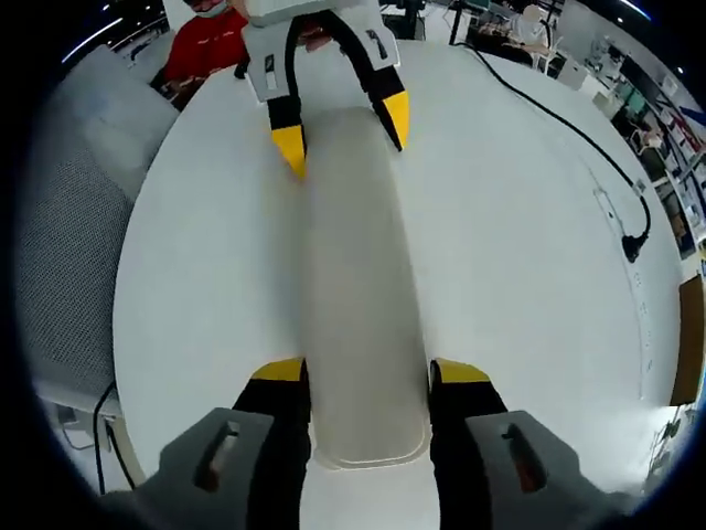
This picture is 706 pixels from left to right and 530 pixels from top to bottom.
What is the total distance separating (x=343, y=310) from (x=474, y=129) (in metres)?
0.230

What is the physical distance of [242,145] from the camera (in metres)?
0.192

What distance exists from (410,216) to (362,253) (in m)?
0.070

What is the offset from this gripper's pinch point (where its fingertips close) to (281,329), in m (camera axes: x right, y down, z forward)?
(-0.061, -0.013, 0.001)

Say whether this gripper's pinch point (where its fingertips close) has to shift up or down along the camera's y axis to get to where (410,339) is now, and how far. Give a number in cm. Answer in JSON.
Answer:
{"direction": "up", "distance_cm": 2.1}

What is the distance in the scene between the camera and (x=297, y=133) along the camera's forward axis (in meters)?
0.133

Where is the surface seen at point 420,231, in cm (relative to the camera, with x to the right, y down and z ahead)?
(3.8, -1.9, 15.5)

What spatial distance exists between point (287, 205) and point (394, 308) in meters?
0.111

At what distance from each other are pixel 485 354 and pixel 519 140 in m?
0.238

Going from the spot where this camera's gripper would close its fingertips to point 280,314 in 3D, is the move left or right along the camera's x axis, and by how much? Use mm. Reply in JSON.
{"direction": "left", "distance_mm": 62}

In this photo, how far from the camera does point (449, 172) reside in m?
0.176

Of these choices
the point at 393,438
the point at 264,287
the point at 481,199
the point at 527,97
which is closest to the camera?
the point at 393,438

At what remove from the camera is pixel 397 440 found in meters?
0.076

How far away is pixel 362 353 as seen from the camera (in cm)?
9.0

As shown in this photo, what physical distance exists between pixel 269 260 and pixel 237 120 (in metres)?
0.197

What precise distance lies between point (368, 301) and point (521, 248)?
0.133 meters

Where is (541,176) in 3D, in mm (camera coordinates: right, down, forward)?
(186, -88, 183)

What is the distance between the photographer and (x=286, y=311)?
0.133m

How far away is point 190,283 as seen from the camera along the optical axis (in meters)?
0.139

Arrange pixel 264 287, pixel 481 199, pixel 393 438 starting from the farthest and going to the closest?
pixel 481 199, pixel 264 287, pixel 393 438

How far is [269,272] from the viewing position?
14.2 centimetres

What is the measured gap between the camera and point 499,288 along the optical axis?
14.0 cm

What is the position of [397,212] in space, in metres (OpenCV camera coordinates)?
(0.017, -0.024, 0.117)

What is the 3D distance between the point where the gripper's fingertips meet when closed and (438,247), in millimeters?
77

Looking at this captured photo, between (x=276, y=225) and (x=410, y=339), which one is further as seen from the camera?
(x=276, y=225)

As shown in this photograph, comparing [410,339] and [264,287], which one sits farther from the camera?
[264,287]

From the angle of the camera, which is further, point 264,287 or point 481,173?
point 481,173
